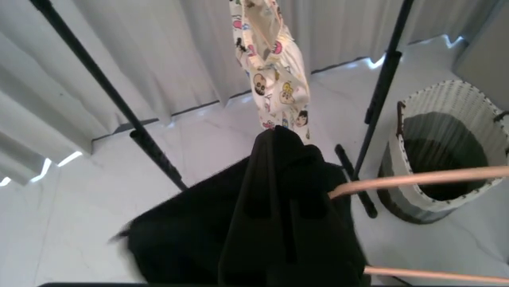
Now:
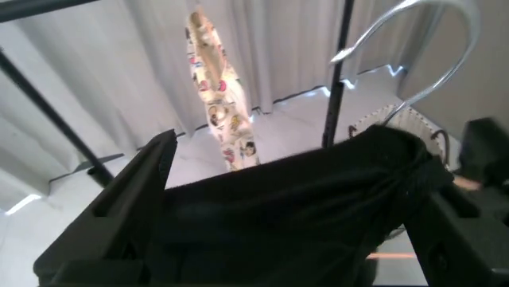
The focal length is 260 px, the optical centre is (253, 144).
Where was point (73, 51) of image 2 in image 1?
[114, 12]
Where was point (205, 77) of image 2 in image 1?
[252, 41]
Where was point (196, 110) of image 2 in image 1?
[231, 78]
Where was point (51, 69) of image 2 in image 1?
[93, 30]
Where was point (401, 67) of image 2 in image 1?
[460, 38]
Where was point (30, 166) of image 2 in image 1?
[75, 125]
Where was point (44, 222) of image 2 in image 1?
[88, 178]
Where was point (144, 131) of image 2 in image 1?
[179, 97]
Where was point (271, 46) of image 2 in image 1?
[315, 11]
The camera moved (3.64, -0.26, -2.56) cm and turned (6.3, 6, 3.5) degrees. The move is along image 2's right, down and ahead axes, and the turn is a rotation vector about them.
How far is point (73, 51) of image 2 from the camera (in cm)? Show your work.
Match in image 1: (114, 12)
Lens distortion: small
Without the rotation = (114, 12) rotated by (-6.3, -6, -3.5) degrees = (77, 49)
Disparity in x = 77 - 73 = 4 px, too small to triangulate
Depth ≈ 108.7 cm
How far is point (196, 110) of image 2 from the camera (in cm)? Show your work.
Match in image 1: (231, 78)
Lens distortion: small
Without the rotation = (231, 78) rotated by (-6.3, -6, -3.5) degrees = (201, 109)
Disparity in x = 201 - 196 = 5 px, too small to triangulate
Depth ≈ 161.9 cm
